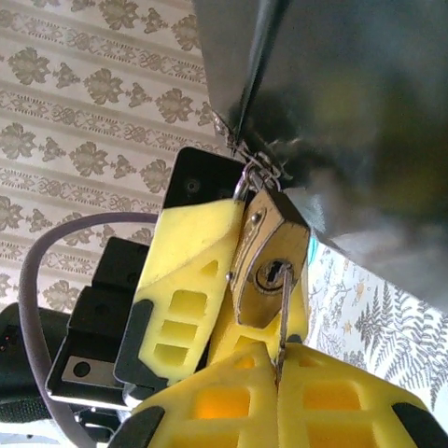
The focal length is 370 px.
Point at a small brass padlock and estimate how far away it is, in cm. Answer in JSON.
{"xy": [275, 232], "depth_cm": 8.5}
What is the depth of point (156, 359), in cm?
11.7
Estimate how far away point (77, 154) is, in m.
0.702
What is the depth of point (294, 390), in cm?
6.9
